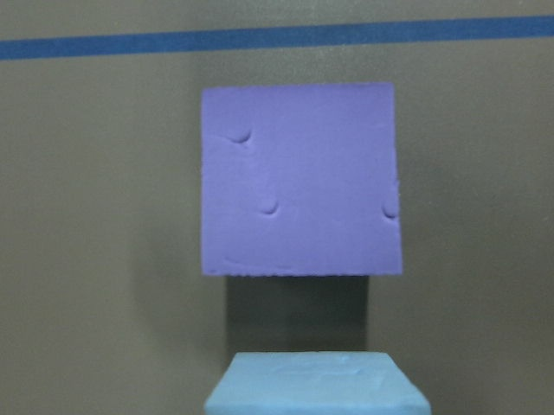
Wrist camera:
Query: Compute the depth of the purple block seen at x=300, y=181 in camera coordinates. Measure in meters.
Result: 0.125m, roughly.
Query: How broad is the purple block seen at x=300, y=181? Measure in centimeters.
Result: Close to 6.0cm.
